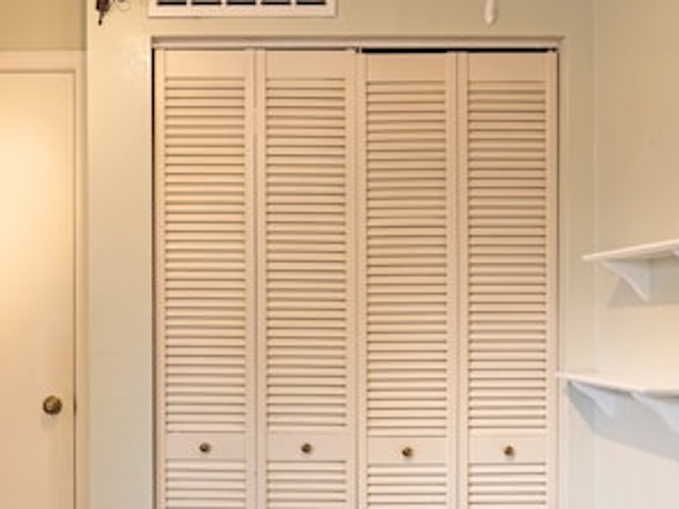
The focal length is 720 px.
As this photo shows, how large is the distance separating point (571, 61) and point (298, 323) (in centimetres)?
114

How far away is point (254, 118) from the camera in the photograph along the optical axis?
227cm

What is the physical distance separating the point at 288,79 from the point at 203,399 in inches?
40.0

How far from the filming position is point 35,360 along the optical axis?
2.31 metres

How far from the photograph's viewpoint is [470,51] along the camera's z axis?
7.95 feet

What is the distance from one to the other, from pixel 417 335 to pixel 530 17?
1.01 metres

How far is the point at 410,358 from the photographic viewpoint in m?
2.26

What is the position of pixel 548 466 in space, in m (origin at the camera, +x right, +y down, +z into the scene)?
(0.62, 0.65, 2.29)

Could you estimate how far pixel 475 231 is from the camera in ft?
7.67

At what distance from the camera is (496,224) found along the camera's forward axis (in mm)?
2355

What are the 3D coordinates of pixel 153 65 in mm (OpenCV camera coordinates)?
(-579, -576, 2229)

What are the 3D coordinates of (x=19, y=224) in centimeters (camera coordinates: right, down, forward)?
(-110, -11, 235)

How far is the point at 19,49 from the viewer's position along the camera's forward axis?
2417 millimetres

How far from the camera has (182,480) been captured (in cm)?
211

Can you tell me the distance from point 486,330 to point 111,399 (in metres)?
1.16

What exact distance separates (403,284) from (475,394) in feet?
1.32

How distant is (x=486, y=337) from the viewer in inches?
90.9

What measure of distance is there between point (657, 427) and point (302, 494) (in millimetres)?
969
